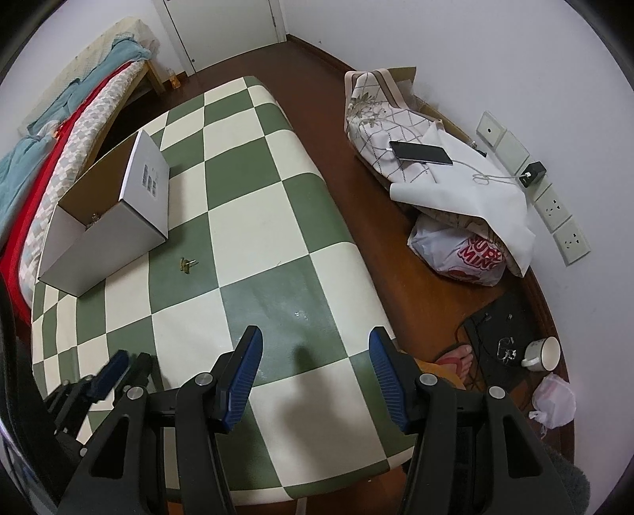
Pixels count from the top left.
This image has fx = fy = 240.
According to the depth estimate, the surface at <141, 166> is 17.5 cm from the camera.
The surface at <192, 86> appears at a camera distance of 129.4 cm.
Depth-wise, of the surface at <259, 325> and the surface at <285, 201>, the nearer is the surface at <259, 325>.
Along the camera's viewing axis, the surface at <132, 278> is 19.6 cm out.
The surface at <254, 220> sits 20.0 cm from the camera.
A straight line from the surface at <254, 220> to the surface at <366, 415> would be 17.4 cm long.
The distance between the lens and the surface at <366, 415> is 13.7 cm.
